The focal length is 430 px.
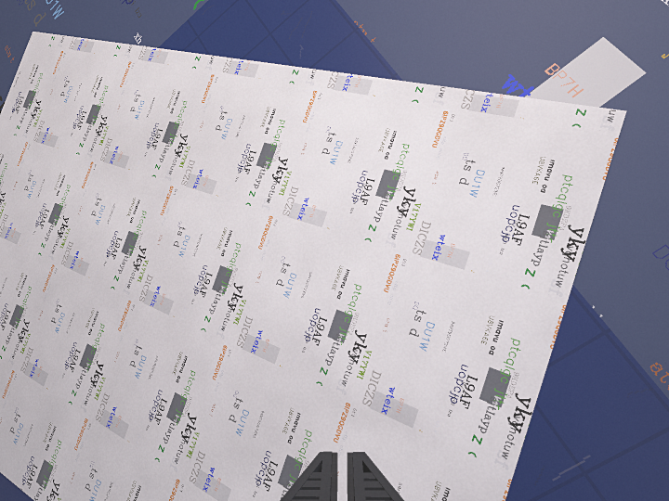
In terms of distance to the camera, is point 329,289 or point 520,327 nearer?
point 520,327

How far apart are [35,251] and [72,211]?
2.9 cm

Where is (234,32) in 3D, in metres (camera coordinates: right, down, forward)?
(-0.045, -0.097, 0.191)

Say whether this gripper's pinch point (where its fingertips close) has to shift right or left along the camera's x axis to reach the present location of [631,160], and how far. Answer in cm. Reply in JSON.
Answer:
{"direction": "right", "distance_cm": 8.7}

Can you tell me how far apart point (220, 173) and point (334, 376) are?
9.5 centimetres

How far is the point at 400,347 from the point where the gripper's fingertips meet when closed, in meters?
0.040

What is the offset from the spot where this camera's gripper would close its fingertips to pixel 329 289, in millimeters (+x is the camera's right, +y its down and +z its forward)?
(-4, -46, 33)

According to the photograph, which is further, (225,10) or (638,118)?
(225,10)

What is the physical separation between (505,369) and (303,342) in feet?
0.222

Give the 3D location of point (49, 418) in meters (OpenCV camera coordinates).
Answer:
(-0.126, 0.075, 0.191)

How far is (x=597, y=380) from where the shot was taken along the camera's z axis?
12.1cm

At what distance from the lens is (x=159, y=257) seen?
184 mm

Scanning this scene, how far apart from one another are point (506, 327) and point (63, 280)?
0.194 meters

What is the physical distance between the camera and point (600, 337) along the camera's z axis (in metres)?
0.123

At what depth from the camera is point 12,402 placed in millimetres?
201

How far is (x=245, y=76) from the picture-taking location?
0.185 metres

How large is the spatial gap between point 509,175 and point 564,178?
0.052 feet

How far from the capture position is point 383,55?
165mm

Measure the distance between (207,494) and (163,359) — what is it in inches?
2.12

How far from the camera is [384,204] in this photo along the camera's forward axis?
152 mm

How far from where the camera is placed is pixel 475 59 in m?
0.151

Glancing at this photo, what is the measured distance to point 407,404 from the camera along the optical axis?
13.8cm

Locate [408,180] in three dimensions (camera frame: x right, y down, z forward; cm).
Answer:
(2.6, -2.5, 15.1)
